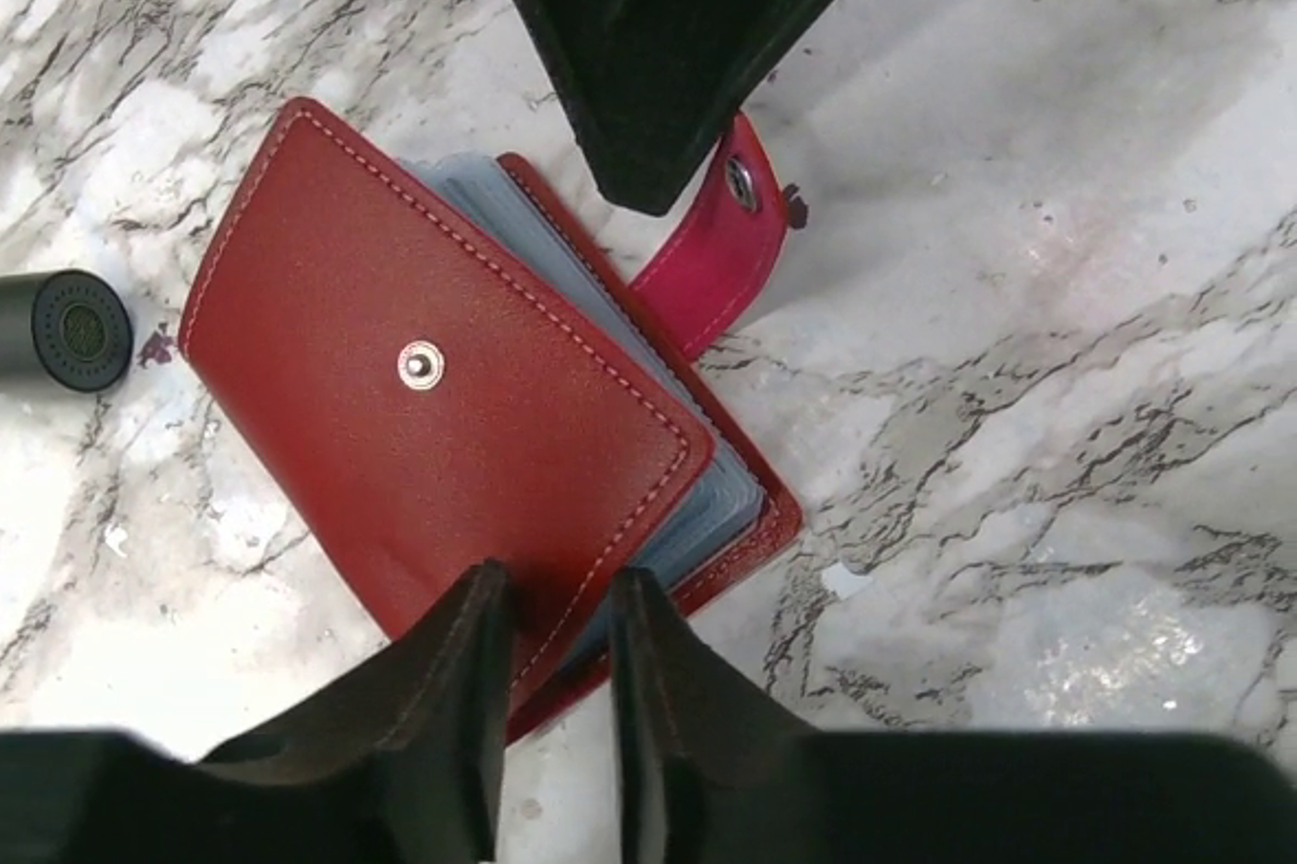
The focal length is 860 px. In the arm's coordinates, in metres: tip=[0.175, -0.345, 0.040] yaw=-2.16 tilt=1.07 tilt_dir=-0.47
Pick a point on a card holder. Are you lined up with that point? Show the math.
Card holder: at (528, 447)
Going straight down, the gripper lands at: (561, 587)
Offset right in the image ≈ -0.003 m
Offset up in the image ≈ 0.023 m
Image right, in the arm's axes = (cos(yaw), sin(yaw)) = (cos(-2.16), sin(-2.16)) = (-0.556, -0.831)
Image up, in the arm's axes = (-sin(yaw), cos(yaw)) = (0.831, -0.556)
Move = offset right · image right + offset up · image up = -0.003 · (-0.556, -0.831) + 0.023 · (0.831, -0.556) = (0.021, -0.010) m
New position = tip + move = (0.175, -0.345) + (0.021, -0.010) = (0.196, -0.355) m
Distance to move = √(0.021² + (-0.010)²) = 0.023 m
Lined up (within 0.02 m)? 0.023 ≥ 0.02, so no
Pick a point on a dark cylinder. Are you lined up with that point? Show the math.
Dark cylinder: at (58, 324)
Going straight down, the gripper lands at: (561, 587)
Offset right in the image ≈ -0.117 m
Offset up in the image ≈ 0.060 m
Image right, in the arm's axes = (cos(yaw), sin(yaw)) = (cos(-2.16), sin(-2.16)) = (-0.556, -0.831)
Image up, in the arm's axes = (-sin(yaw), cos(yaw)) = (0.831, -0.556)
Move = offset right · image right + offset up · image up = -0.117 · (-0.556, -0.831) + 0.060 · (0.831, -0.556) = (0.115, 0.064) m
New position = tip + move = (0.175, -0.345) + (0.115, 0.064) = (0.290, -0.281) m
Distance to move = √(0.115² + 0.064²) = 0.132 m
Lined up (within 0.02 m)? 0.132 ≥ 0.02, so no
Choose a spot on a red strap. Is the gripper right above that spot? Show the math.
Red strap: at (713, 264)
Going straight down, the gripper lands at: (561, 587)
Offset right in the image ≈ 0.026 m
Offset up in the image ≈ 0.063 m
Image right, in the arm's axes = (cos(yaw), sin(yaw)) = (cos(-2.16), sin(-2.16)) = (-0.556, -0.831)
Image up, in the arm's axes = (-sin(yaw), cos(yaw)) = (0.831, -0.556)
Move = offset right · image right + offset up · image up = 0.026 · (-0.556, -0.831) + 0.063 · (0.831, -0.556) = (0.038, -0.057) m
New position = tip + move = (0.175, -0.345) + (0.038, -0.057) = (0.213, -0.402) m
Distance to move = √(0.038² + (-0.057)²) = 0.069 m
Lined up (within 0.02 m)? 0.069 ≥ 0.02, so no
